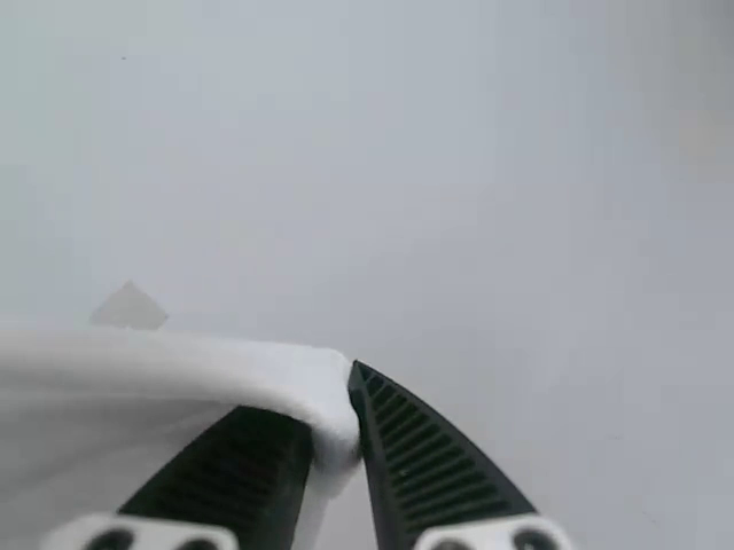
### is point (611, 265) further away than 0.7 m from cam
No.

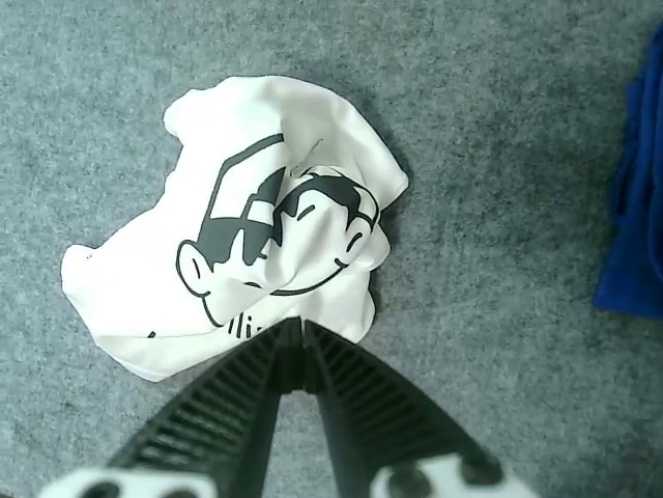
### is point (465, 320) further away than 0.5 m from cam
No.

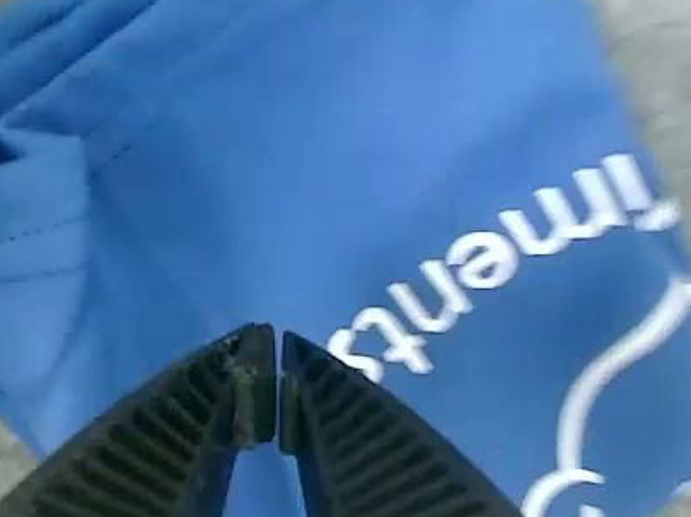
### is the folded blue shirt at pixel (326, 121) further away than 0.35 m from cam
No.

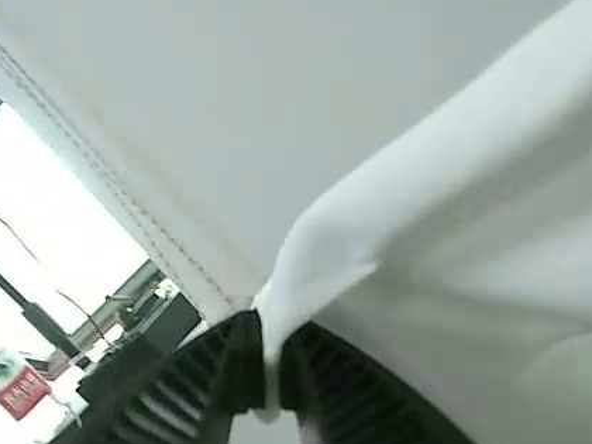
### is point (117, 379) further away than 1 m from cam
No.

